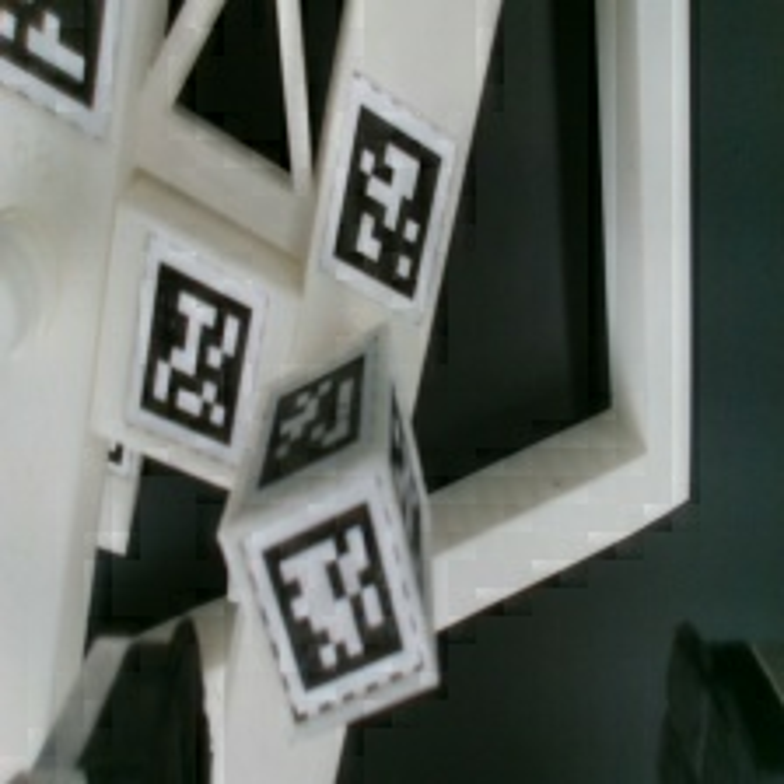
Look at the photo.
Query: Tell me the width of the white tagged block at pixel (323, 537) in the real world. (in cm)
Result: Roughly 3.9 cm.
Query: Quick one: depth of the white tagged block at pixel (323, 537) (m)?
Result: It's about 0.095 m away.
